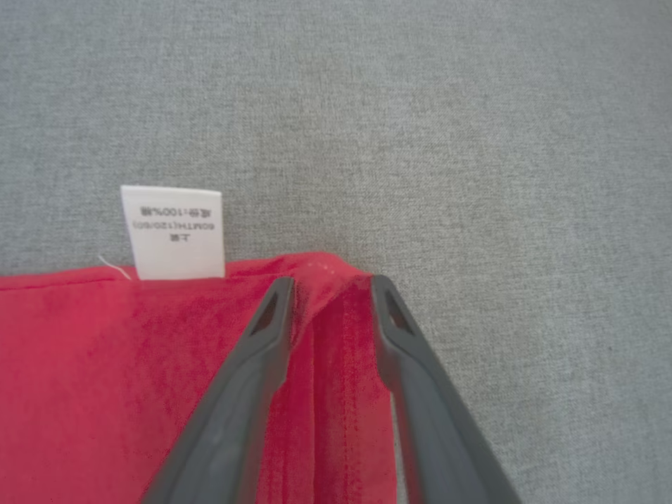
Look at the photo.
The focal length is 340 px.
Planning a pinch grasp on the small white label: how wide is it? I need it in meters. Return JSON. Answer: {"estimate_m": 0.026}
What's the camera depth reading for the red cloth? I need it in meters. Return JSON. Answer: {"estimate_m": 0.113}
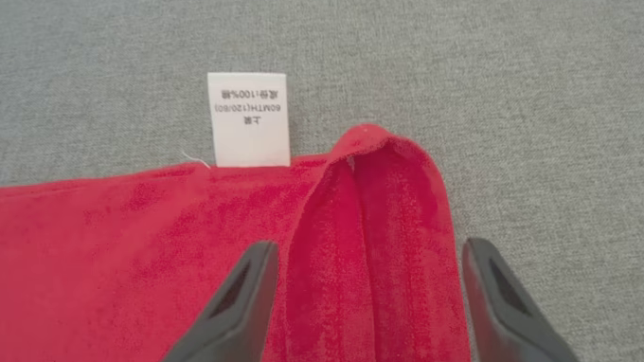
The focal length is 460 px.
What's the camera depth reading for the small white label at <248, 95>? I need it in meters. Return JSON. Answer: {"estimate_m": 0.153}
